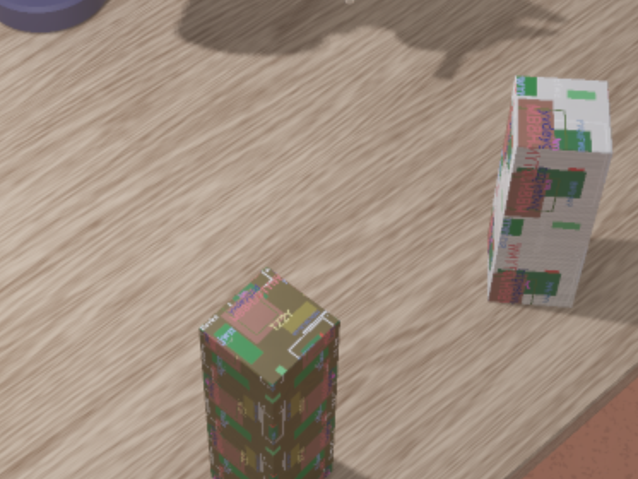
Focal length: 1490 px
I need to know which of point (98, 177) and the box seen at (271, 396) is farther from the camera. Answer: Point (98, 177)
depth of point (194, 144)
(Unit: millimeters) Roughly is fine. Answer: 1342 mm
Looking at this photo, what's the depth of point (500, 209) in millimeters? Roughly is fine. Answer: 1184 mm
How far is point (233, 440) from where the picture was taken in millimeters? Roughly is fine. Answer: 1066 mm
